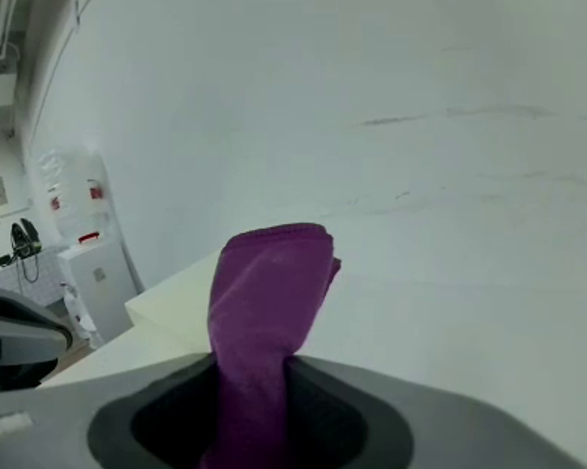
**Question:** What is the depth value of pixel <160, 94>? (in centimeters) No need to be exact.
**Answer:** That's 56 cm.

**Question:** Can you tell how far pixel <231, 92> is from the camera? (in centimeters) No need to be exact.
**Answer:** It's about 48 cm away.

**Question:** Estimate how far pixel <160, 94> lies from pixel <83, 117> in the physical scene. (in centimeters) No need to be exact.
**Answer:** Roughly 80 cm.

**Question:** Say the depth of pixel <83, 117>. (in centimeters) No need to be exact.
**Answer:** 82 cm from the camera.

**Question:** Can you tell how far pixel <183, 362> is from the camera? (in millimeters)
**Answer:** Approximately 83 mm.

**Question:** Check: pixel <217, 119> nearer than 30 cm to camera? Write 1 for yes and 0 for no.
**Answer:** 0

